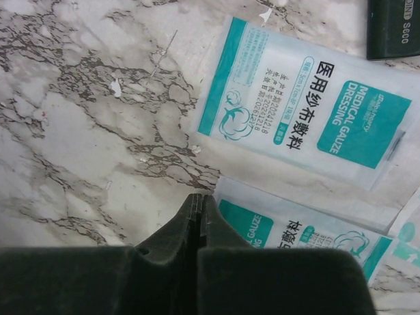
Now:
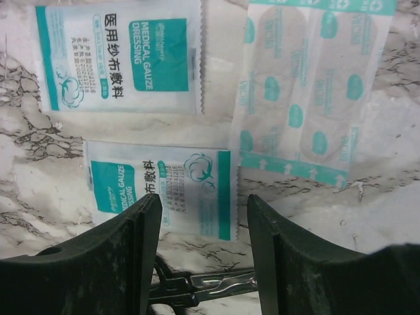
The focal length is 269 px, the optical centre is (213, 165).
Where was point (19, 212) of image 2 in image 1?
[95, 223]
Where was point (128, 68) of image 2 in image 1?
[320, 124]
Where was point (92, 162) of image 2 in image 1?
[223, 201]
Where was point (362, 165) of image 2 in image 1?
out of view
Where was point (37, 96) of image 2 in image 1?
[184, 110]
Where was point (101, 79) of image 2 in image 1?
[281, 123]
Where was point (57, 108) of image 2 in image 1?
[206, 133]
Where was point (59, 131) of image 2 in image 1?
[193, 155]
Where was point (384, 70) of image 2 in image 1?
out of view
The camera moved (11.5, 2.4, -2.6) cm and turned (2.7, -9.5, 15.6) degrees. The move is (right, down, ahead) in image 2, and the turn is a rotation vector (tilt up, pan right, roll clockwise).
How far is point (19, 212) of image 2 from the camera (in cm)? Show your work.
In image 1: (95, 223)
Lens distortion: small
Corrected for the turn = (95, 223) rotated by (-2.7, 9.5, -15.6) degrees = (164, 256)
Parallax in x = 164 - 19 = 145 px
Pixels from centre = 164 - 213 = -49 px
Depth = (focal length * move right - pixels from centre * move ahead) / parallax = (269 * 11.5 - (-49) * (-2.6)) / 145 = (3093.5 - 127.4) / 145 = 2966.1 / 145 = 20.5 cm
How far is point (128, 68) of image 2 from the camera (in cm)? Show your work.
In image 1: (320, 124)
Lens distortion: small
Corrected for the turn = (320, 124) rotated by (-2.7, 9.5, -15.6) degrees = (359, 99)
Parallax in x = 359 - 128 = 231 px
Pixels from centre = 359 - 213 = 146 px
Depth = (focal length * move right - pixels from centre * move ahead) / parallax = (269 * 11.5 - 146 * (-2.6)) / 231 = (3093.5 - (-379.6)) / 231 = 3473.1 / 231 = 15.0 cm
